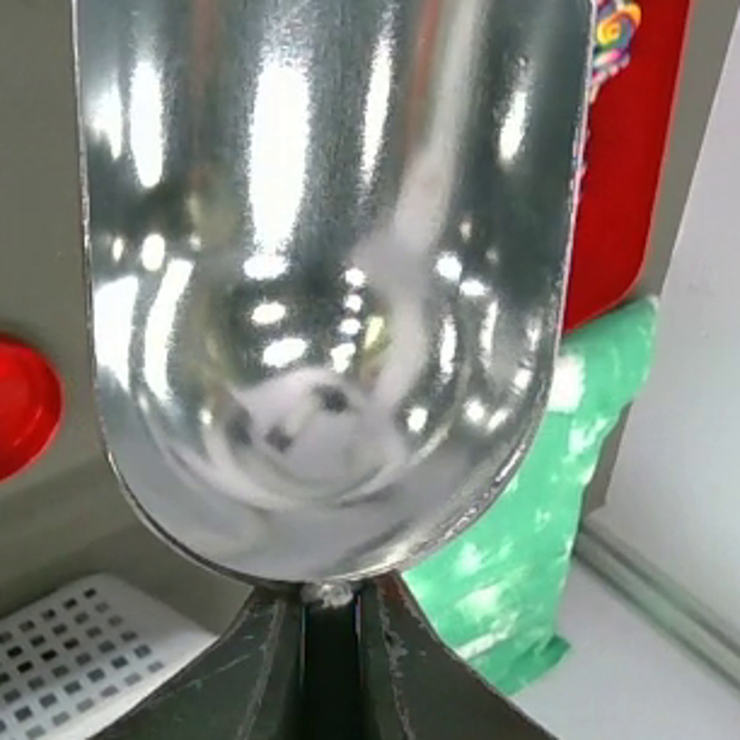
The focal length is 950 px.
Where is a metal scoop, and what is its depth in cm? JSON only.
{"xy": [337, 56], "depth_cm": 10.9}
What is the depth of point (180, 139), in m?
0.11
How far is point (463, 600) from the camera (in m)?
0.66
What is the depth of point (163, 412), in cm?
12.2
